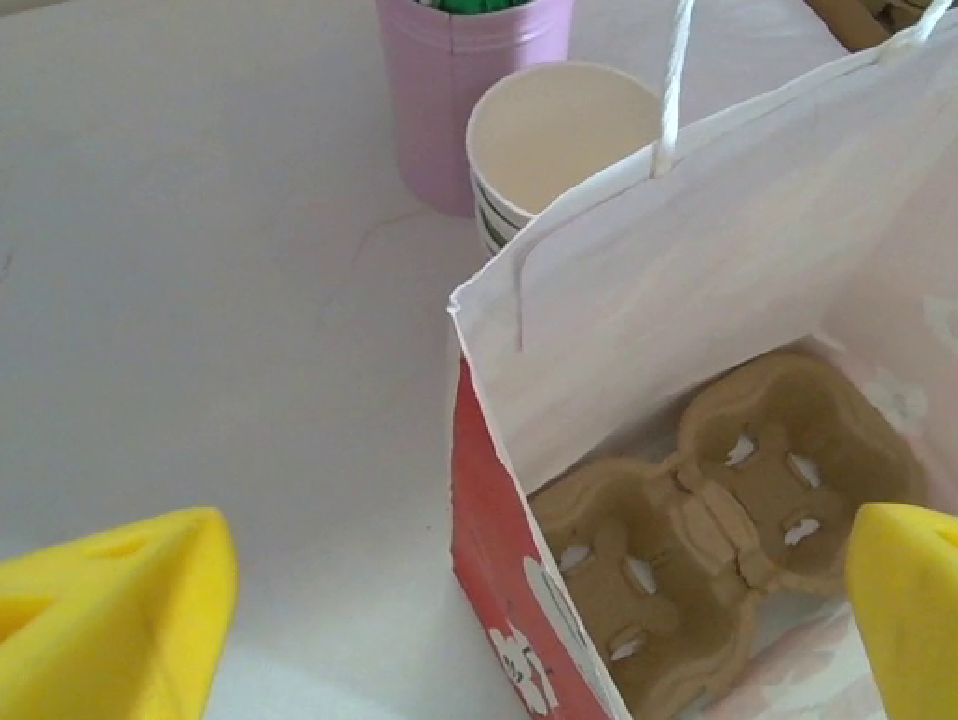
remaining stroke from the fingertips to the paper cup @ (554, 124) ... 24.7 cm
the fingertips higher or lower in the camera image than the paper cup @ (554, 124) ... lower
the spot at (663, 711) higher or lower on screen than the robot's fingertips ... lower
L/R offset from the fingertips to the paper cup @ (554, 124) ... right 0.8 cm
